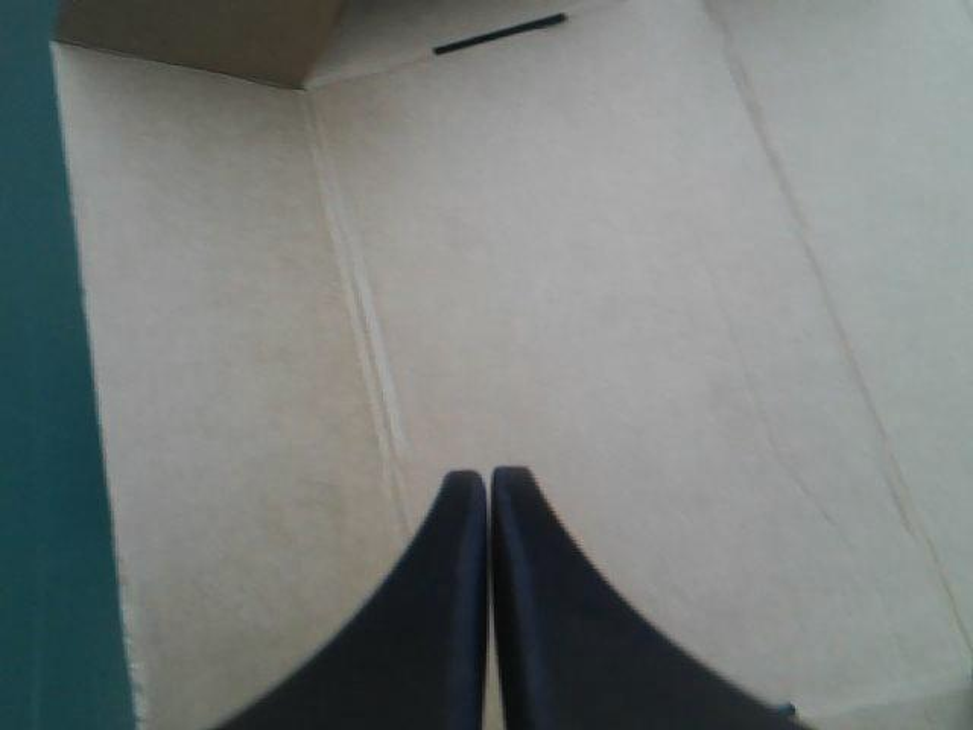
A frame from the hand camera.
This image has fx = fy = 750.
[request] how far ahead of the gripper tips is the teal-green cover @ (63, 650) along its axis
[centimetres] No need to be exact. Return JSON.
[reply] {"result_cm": 12}
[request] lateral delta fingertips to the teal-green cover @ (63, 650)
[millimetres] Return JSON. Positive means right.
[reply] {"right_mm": -157}
